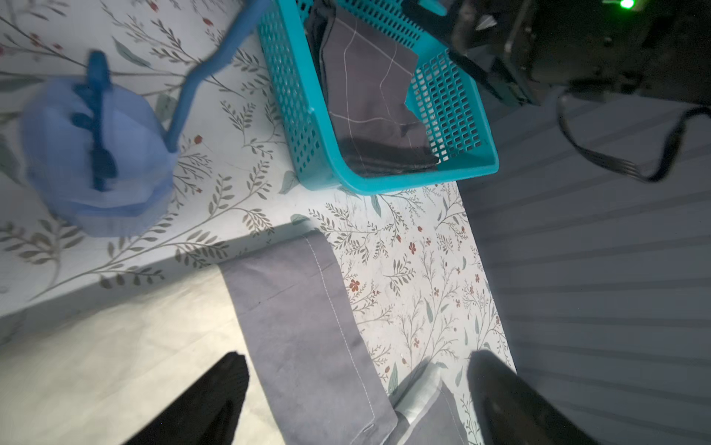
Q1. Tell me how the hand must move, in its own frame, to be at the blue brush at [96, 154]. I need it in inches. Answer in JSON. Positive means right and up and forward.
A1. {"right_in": -4.3, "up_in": 2.5, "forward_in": 1.7}

